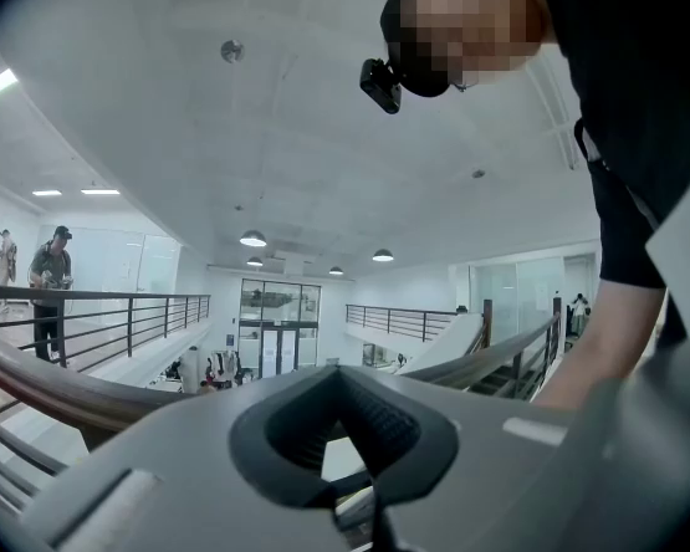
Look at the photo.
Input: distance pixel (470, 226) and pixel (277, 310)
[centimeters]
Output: It comes to 684cm.
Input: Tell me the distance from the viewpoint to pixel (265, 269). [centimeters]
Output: It's about 679cm away.
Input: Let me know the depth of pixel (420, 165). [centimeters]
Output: Maybe 276cm.
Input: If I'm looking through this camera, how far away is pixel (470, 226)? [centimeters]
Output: The camera is 357cm from pixel (470, 226).
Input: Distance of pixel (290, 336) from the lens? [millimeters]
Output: Somewhere near 7261mm.
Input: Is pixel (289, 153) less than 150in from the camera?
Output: yes
